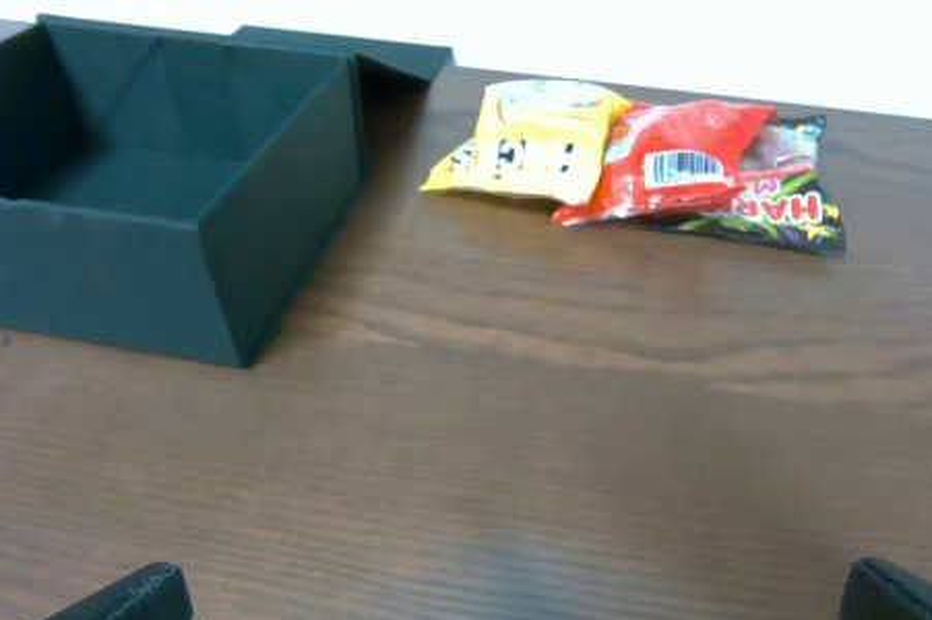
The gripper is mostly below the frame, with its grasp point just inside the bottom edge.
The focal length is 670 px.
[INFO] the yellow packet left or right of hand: right
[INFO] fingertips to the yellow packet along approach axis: 35.3 cm
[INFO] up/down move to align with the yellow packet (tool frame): 2.2 cm up
